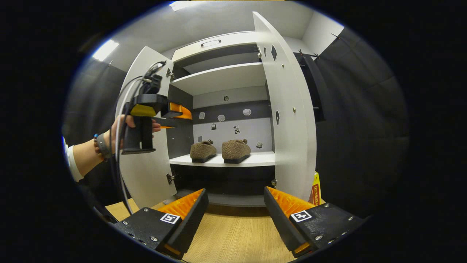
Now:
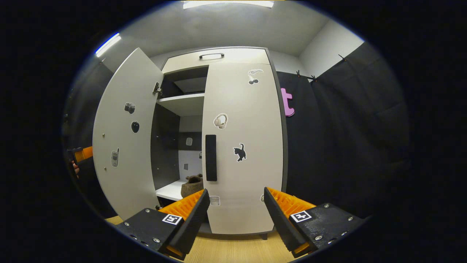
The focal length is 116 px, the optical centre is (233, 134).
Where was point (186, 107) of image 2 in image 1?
[197, 86]
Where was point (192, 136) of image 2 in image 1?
[204, 110]
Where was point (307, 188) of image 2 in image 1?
[327, 165]
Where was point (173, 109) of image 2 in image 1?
[185, 89]
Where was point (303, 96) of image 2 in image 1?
[309, 72]
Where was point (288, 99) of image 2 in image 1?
hidden
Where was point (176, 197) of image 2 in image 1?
[185, 162]
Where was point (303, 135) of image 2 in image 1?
[315, 107]
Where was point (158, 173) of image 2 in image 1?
[172, 144]
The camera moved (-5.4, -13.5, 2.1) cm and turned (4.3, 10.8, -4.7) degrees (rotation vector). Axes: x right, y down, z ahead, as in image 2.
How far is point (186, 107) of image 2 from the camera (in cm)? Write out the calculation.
Match in image 1: (197, 86)
Lens distortion: too large to triangulate
Depth by eye: about 54.7 cm
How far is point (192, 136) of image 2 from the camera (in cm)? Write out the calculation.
Match in image 1: (204, 110)
Lens distortion: small
With the camera's turn undone = (204, 110) rotated by (-4.3, -10.8, 4.7) degrees = (182, 114)
Parallax in y = 114 - 136 = -22 px
Pixels from centre = 114 - 134 = -20 px
Depth = (focal length * move down - pixels from centre * move ahead) / parallax = (116 * (-13.5) - (-20) * 2.1) / (-22) = (-1566 - (-42)) / (-22) = -1524 / (-22) = 69.3 cm
